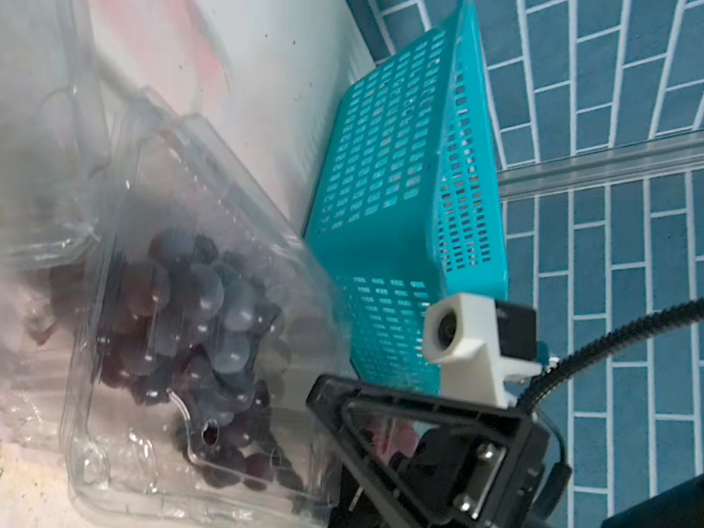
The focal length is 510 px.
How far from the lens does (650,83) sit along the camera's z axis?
0.73 meters

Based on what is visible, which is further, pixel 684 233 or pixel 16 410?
pixel 684 233

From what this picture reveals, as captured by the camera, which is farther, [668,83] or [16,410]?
[668,83]

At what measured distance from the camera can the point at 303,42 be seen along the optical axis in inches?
17.28

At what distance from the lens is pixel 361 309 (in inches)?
16.15

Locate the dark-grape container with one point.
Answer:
(116,502)

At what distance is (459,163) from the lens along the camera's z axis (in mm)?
581

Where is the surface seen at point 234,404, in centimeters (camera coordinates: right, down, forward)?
(-5.0, 5.7, 20.9)

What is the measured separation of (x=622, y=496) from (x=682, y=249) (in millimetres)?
304

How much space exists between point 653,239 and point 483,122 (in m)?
0.39

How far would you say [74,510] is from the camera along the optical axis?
7.05 inches

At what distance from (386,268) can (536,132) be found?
0.51m

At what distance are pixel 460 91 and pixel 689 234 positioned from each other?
1.430 feet

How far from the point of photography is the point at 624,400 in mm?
757

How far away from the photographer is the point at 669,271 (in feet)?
2.61

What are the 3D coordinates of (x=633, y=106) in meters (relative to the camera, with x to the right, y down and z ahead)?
(0.315, -0.163, 0.767)

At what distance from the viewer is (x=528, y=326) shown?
0.28m

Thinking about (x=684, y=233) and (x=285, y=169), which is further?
(x=684, y=233)
